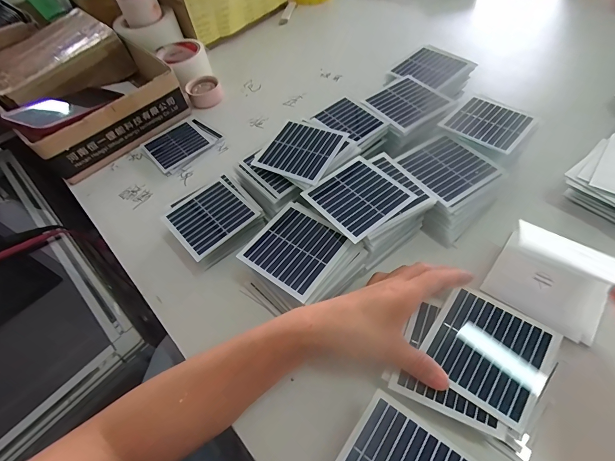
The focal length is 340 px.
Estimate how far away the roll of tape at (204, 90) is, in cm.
59.0
